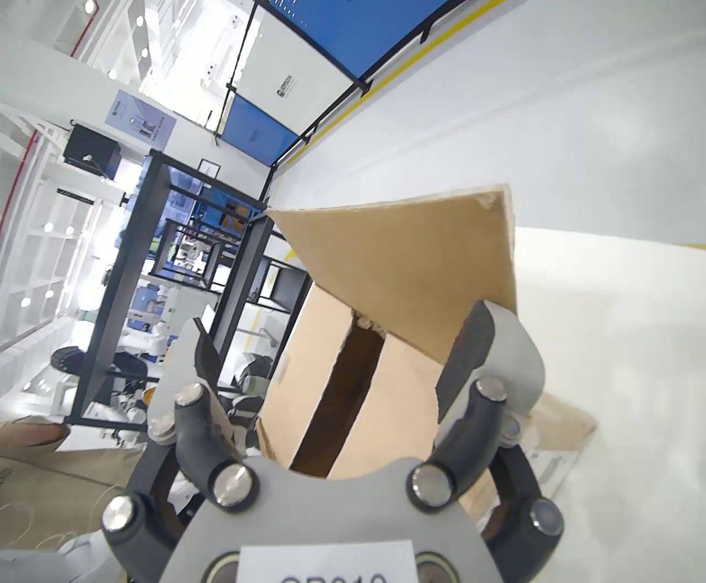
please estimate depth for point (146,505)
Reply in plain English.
The distance from the camera to point (146,505) is 61 mm.
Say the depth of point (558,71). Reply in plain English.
Point (558,71) lies at roughly 1029 mm from the camera.
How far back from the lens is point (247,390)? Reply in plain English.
In this image, the depth of point (247,390) is roughly 1055 mm.
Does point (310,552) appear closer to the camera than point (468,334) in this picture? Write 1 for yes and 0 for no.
1
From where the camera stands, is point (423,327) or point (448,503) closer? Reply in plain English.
In the comparison between point (423,327) and point (448,503), the closer to the camera is point (448,503).
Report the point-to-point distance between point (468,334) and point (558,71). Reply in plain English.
The estimated distance from point (558,71) to point (468,334) is 1618 mm.
